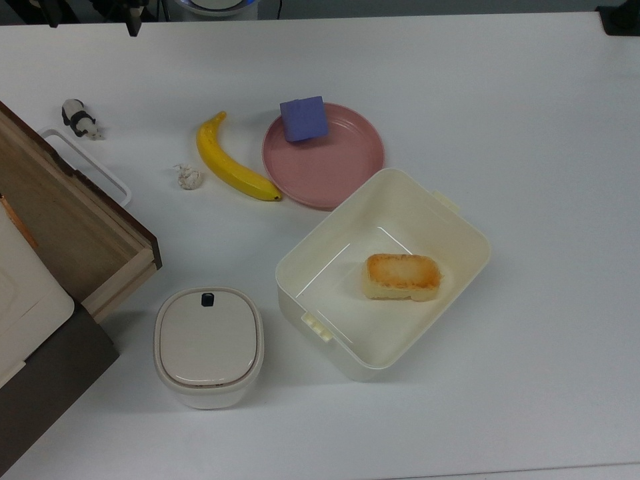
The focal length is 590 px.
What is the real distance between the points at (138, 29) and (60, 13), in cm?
9.9
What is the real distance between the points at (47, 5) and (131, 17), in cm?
9.4
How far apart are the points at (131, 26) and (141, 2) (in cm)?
4.2
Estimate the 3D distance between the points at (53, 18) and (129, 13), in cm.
9.5
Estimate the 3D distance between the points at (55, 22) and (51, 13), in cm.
1.2
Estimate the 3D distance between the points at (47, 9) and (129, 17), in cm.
9.3
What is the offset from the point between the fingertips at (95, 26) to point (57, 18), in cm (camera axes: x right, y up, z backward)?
-4.1, 1.0, -0.2
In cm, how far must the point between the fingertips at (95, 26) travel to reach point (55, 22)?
4.3
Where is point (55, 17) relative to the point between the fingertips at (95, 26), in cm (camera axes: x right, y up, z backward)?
-4.2, 0.9, 0.2
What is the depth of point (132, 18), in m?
0.613
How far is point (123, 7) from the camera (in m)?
0.594
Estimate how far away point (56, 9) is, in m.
0.643
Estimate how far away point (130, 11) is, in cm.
60.4
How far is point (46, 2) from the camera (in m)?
0.622
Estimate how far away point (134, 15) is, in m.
0.608
